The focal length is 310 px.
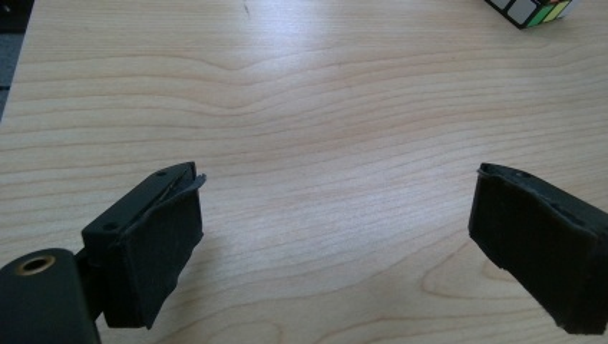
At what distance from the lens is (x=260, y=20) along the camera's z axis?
0.587ft

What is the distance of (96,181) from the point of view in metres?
0.115

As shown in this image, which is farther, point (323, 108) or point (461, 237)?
point (323, 108)

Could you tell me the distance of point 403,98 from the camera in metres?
0.166

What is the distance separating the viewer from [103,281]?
61 mm

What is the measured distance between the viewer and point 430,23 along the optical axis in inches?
8.20

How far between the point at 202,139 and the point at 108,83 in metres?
0.052

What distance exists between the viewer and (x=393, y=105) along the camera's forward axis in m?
0.162

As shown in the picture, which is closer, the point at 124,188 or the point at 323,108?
the point at 124,188

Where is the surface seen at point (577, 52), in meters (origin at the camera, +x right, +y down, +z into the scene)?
(0.194, -0.085, 0.220)

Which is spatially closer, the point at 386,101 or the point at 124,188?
the point at 124,188

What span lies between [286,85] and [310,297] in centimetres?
10.0

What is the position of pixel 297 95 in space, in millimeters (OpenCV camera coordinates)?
(-3, -38, 154)

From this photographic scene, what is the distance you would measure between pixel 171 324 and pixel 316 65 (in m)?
0.136

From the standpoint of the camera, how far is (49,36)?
14.7 centimetres

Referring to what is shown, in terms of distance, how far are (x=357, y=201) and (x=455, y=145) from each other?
0.210ft

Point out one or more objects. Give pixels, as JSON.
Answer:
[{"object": "cube", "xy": [535, 12]}]

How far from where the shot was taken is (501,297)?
0.388 feet
